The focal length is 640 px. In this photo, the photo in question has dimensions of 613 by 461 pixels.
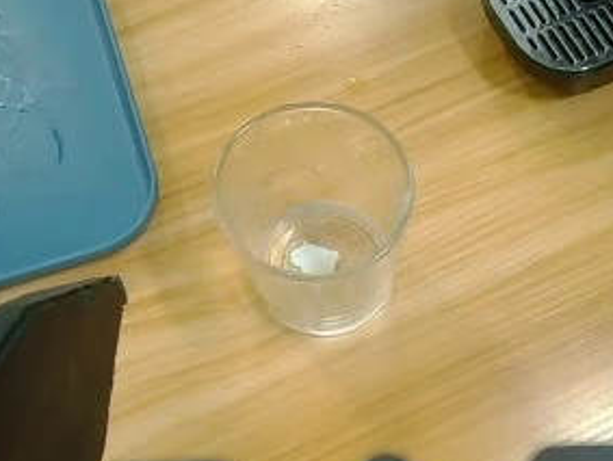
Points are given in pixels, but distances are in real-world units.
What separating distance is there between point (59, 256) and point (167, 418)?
0.313 ft

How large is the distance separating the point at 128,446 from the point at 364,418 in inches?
4.12

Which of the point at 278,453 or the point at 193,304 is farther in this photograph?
the point at 193,304

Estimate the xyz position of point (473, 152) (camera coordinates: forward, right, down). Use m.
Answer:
(0.332, 0.086, -0.040)

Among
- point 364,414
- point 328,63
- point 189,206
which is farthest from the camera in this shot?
point 328,63

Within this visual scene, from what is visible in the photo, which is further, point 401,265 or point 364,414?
point 401,265

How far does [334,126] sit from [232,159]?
0.138 ft

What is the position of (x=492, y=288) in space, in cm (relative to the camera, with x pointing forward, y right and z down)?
(30.1, 8.9, 2.7)

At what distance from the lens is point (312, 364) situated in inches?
11.45

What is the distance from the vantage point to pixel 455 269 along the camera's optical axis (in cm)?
30.6

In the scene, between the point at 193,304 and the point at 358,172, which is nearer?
the point at 358,172

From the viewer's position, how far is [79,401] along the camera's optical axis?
10.2 cm

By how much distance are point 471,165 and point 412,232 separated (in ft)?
0.16

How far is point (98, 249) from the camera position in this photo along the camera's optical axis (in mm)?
311

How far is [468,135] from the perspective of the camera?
1.105 ft

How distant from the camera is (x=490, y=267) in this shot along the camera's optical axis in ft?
1.00

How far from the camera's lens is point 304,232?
12.41 inches

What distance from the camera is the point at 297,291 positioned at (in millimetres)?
249

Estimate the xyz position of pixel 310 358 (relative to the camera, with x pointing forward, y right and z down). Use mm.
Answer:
(292, 2, 59)

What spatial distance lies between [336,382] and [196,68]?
0.18 m

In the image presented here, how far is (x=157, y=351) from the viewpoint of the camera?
0.30 meters

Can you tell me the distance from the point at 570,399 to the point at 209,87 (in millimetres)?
240

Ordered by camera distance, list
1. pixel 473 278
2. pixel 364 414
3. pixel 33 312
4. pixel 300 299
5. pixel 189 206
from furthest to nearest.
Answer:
pixel 189 206, pixel 473 278, pixel 364 414, pixel 300 299, pixel 33 312
